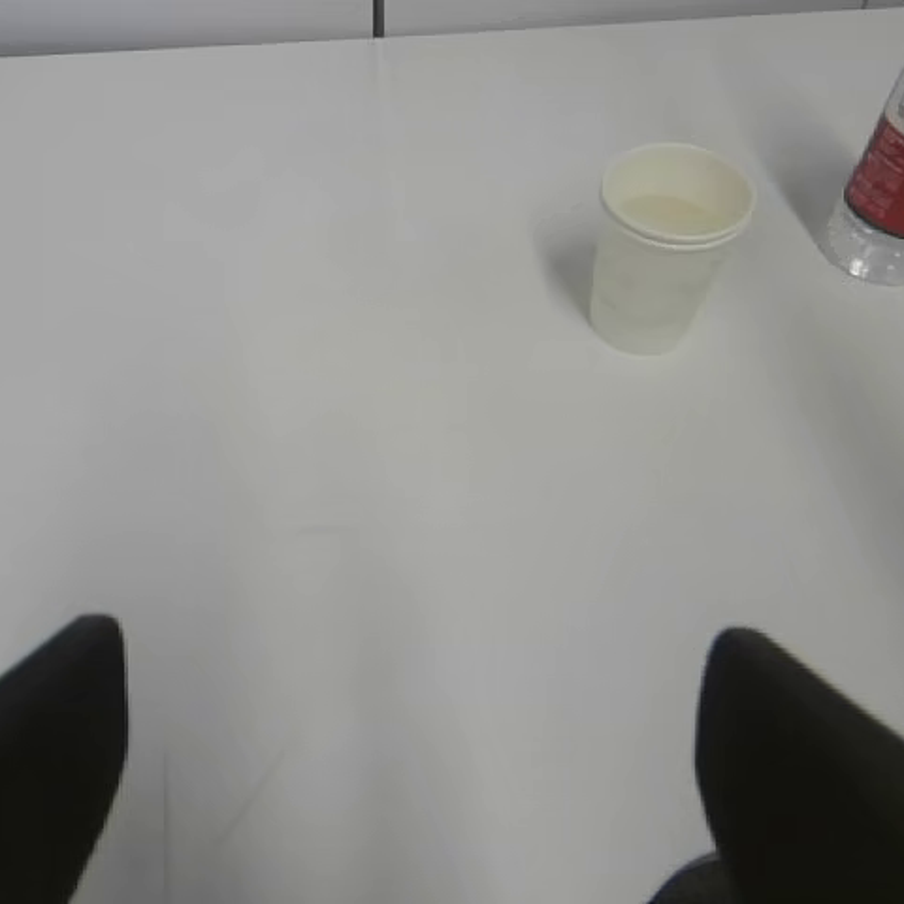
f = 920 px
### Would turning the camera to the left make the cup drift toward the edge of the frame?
Yes

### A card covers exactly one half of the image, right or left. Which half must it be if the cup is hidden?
Right

